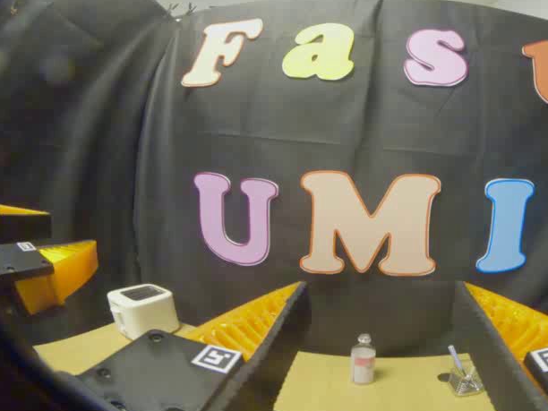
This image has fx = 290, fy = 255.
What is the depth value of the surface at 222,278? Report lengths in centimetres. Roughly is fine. 91 cm
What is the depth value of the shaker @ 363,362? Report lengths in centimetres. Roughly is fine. 61 cm
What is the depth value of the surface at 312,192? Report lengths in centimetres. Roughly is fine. 77 cm
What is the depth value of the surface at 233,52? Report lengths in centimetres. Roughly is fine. 84 cm
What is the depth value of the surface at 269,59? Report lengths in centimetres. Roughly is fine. 79 cm
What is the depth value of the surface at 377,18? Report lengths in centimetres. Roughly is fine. 67 cm
